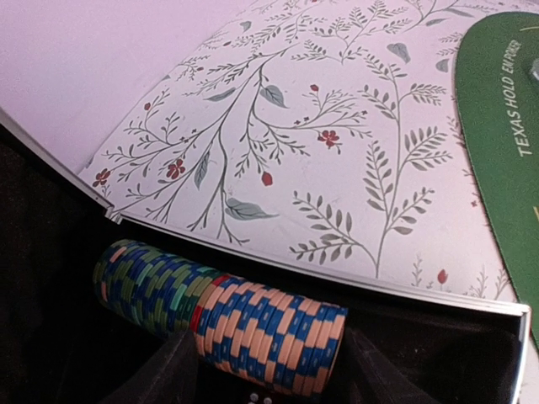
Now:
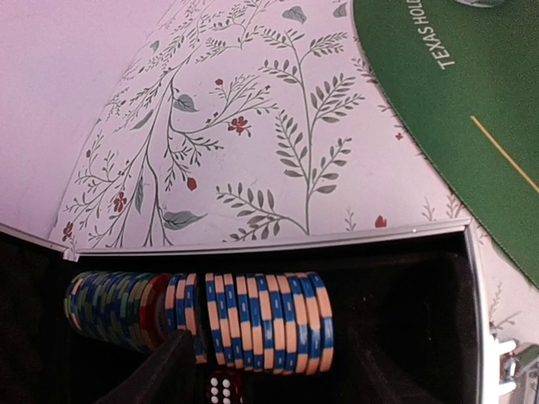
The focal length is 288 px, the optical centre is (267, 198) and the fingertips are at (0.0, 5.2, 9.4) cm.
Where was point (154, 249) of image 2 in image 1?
[215, 240]
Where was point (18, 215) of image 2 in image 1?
[53, 143]
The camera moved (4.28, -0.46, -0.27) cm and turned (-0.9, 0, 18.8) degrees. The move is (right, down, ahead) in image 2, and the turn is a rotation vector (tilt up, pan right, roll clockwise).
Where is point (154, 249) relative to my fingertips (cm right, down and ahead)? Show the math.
Match in image 1: (215, 240)
Lens distortion: too large to triangulate
Depth by eye ≈ 15.9 cm
Right of the camera ≈ -6.6 cm
Down from the camera ≈ 3.0 cm
From the fingertips = (right, down, depth) - fingertips = (-6.6, 3.0, 15.9) - (0.0, 5.2, 9.4) = (-6.6, -2.2, 6.5) cm
Is that point where the fingertips would close? no
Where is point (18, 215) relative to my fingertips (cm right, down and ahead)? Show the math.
Match in image 1: (53, 143)
Lens distortion: too large to triangulate
Depth by eye ≈ 19.8 cm
Right of the camera ≈ -23.1 cm
Down from the camera ≈ 1.6 cm
From the fingertips = (right, down, depth) - fingertips = (-23.1, 1.6, 19.8) - (0.0, 5.2, 9.4) = (-23.1, -3.6, 10.4) cm
Is that point where the fingertips would close? no
